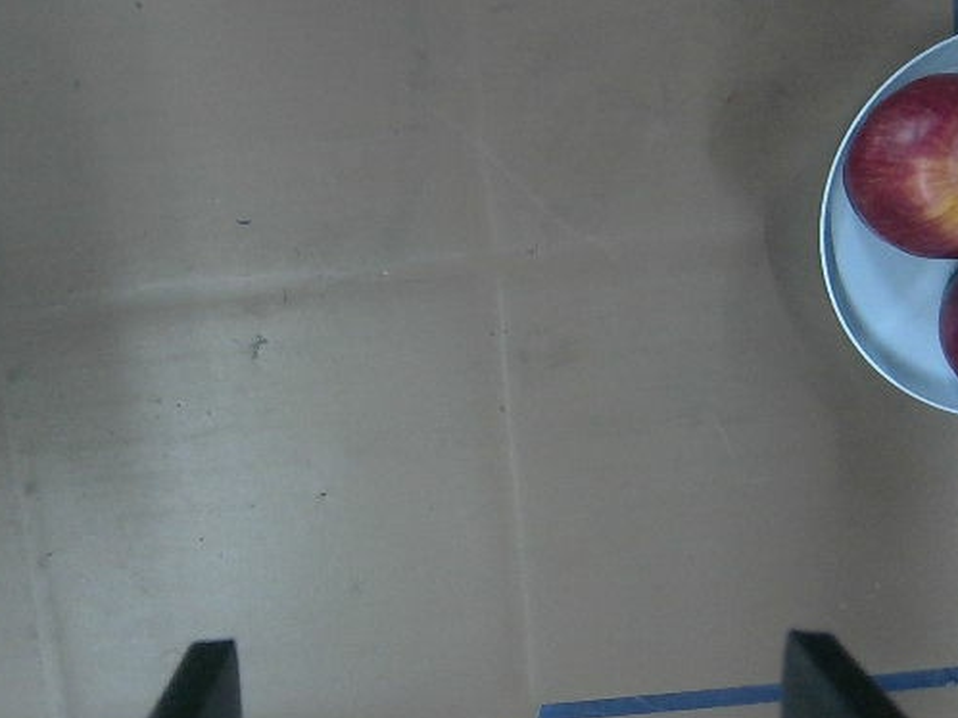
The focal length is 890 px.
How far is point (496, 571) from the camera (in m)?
0.46
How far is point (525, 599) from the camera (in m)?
0.46
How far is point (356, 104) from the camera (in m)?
0.43
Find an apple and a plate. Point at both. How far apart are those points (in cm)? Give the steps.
Apple: at (945, 173), depth ≈ 35.8 cm
Plate: at (886, 292), depth ≈ 43.0 cm
Difference in the image plane ≈ 4.6 cm
Depth difference = 43.0 - 35.8 = 7.2 cm
Distance = √(difference in the image plane² + depth difference²) = √(4.6² + 7.2²) = 8.5 cm
